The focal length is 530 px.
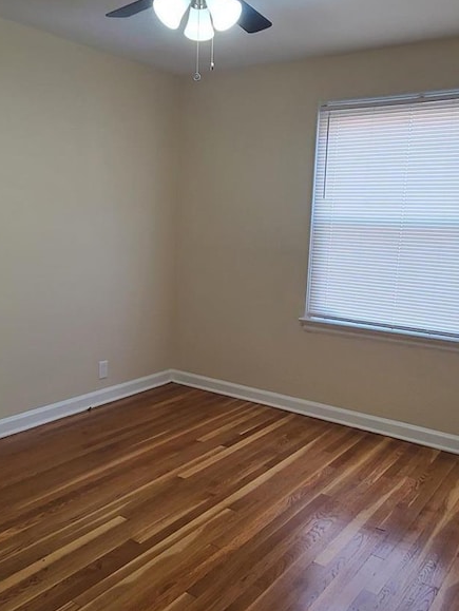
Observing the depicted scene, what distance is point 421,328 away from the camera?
139 inches

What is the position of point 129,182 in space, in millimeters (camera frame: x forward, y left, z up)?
(4171, 782, 958)

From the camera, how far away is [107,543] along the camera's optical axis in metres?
2.32

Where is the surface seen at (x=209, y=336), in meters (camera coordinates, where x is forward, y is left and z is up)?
(4.58, 0.17, -0.27)

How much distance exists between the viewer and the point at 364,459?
10.9 feet

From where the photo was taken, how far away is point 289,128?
397 centimetres

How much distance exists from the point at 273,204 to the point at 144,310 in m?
1.38

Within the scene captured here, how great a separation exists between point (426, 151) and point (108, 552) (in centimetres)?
296

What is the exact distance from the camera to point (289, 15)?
2.95 meters

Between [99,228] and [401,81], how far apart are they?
2.30 metres

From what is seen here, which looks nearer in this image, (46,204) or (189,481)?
(189,481)

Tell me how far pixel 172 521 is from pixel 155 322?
7.51ft

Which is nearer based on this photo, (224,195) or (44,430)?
(44,430)

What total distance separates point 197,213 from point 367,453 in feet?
7.75

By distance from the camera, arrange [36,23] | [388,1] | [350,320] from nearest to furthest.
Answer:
1. [388,1]
2. [36,23]
3. [350,320]

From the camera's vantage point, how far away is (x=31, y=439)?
344 cm

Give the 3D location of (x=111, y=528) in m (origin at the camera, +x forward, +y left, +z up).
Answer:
(2.44, 0.56, -1.05)

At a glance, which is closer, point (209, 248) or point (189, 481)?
point (189, 481)

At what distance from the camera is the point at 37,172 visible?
3.50m

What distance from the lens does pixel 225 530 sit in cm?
247

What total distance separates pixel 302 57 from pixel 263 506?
2.98m

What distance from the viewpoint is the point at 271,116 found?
4.04 meters

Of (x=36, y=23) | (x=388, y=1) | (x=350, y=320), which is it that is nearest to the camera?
(x=388, y=1)
